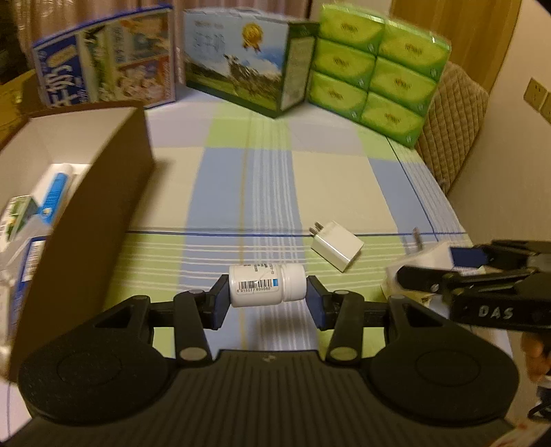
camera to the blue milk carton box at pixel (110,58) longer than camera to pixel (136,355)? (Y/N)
Y
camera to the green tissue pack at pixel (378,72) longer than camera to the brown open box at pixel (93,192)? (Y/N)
Y
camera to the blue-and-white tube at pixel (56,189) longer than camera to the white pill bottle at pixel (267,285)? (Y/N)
Y
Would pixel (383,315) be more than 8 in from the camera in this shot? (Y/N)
N
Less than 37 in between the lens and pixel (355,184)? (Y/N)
Y
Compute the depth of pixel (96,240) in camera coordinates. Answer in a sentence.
The camera sees pixel (96,240) at a depth of 21.7 cm.
